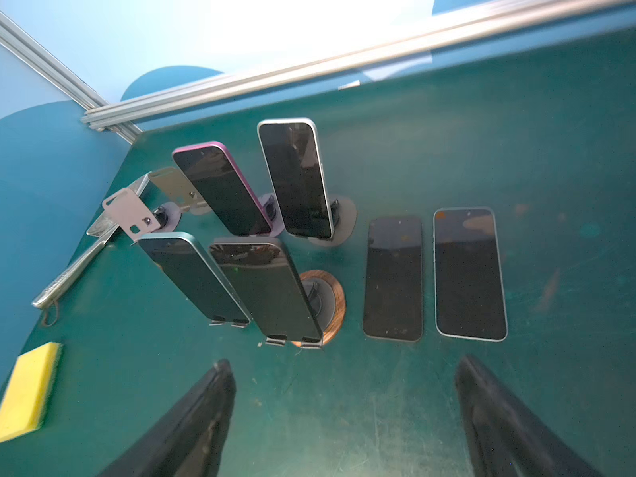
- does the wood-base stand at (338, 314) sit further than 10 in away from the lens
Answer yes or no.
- Yes.
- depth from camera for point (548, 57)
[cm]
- About 37.6 cm.
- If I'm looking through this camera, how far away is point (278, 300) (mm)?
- About 265 mm.
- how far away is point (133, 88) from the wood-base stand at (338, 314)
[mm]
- About 673 mm.
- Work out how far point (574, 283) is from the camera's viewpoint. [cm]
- About 26.4 cm.
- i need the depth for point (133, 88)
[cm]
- About 63.0 cm.
